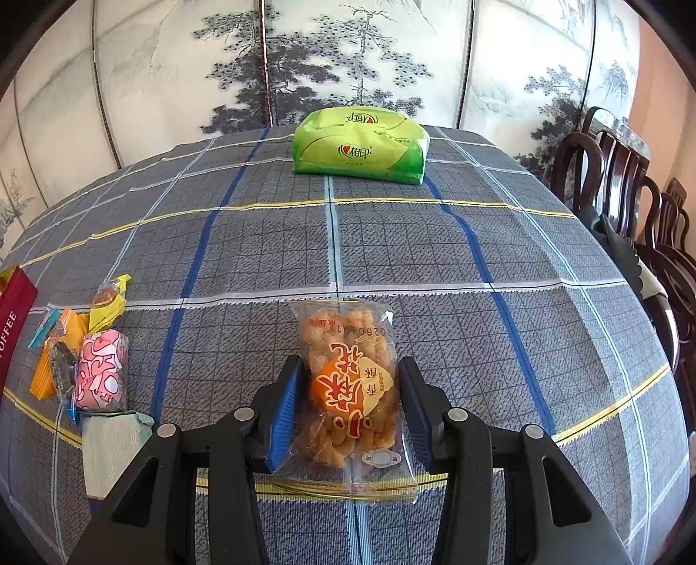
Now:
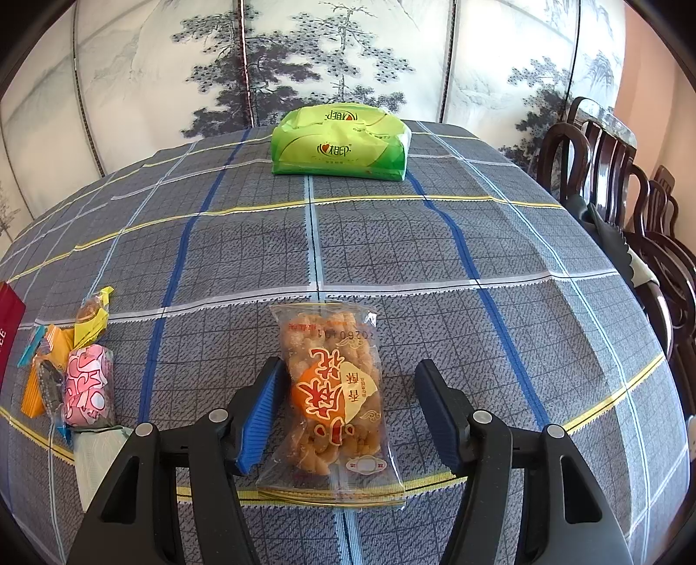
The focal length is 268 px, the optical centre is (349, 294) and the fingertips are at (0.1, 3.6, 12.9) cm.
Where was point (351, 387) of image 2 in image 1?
[370, 381]
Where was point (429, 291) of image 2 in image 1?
[445, 292]
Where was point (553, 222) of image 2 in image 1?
[565, 230]
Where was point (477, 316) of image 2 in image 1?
[490, 318]
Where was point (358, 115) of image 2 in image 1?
[378, 118]
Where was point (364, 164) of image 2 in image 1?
[384, 167]
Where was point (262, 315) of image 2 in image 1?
[282, 313]
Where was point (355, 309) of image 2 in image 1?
[373, 307]
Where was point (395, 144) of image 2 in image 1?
[414, 149]
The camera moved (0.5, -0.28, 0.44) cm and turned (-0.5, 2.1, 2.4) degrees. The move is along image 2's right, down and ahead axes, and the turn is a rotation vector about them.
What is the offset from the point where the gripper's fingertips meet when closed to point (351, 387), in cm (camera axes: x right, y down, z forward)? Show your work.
Match in image 1: (370, 381)
Lens distortion: small
Without the rotation = (370, 381) rotated by (0.5, -2.1, -2.4) degrees = (364, 377)
Disparity in x = 364 - 351 = 13 px
Pixels from centre = 364 - 349 = 15 px
Depth = (focal length * move right - pixels from centre * move ahead) / disparity = (268 * 0.5 - 15 * 0.44) / 13 = (134 - 6.6) / 13 = 127.4 / 13 = 9.8 cm
Right of the camera = (x - centre x) * depth / focal length = (351 - 349) * 9.8 / 268 = 0.1 cm
Down from the camera = (y - centre y) * depth / focal length = (387 - 294) * 9.8 / 268 = 3.4 cm
From the fingertips = (right, down, depth) - fingertips = (0.1, 3.4, 9.8) - (0.1, 3.6, 12.9) = (0.0, -0.2, -3.1) cm
Is that point where the fingertips would close? maybe
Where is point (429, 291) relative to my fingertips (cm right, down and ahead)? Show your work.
Match in image 1: (445, 292)
Lens distortion: small
Without the rotation = (445, 292) rotated by (0.5, -2.1, -2.4) degrees = (434, 286)
Disparity in x = 434 - 429 = 5 px, too small to triangulate
Estimated depth ~ 15.6 cm
Right of the camera = (x - centre x) * depth / focal length = (429 - 349) * 15.6 / 268 = 4.7 cm
Down from the camera = (y - centre y) * depth / focal length = (291 - 294) * 15.6 / 268 = -0.2 cm
From the fingertips = (right, down, depth) - fingertips = (4.7, -0.2, 15.6) - (0.1, 3.6, 12.9) = (4.6, -3.8, 2.7) cm
Is that point where the fingertips would close? no
